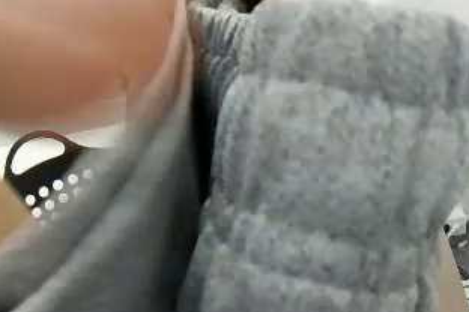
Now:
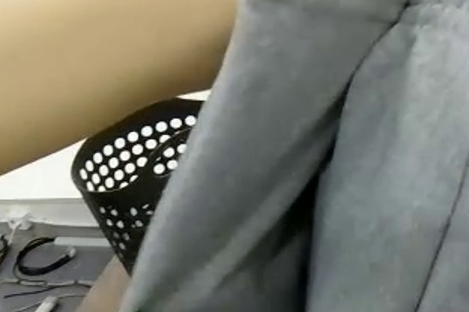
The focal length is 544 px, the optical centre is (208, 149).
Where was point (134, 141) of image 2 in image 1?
[47, 195]
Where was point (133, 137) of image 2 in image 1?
[45, 190]
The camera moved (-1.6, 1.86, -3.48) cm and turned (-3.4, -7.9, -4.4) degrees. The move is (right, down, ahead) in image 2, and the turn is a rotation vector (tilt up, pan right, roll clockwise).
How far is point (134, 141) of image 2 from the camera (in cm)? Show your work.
In image 1: (47, 195)
Lens distortion: too large to triangulate
Depth ≈ 83.8 cm
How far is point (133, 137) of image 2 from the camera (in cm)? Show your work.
In image 1: (45, 190)
Lens distortion: too large to triangulate
Depth ≈ 84.3 cm
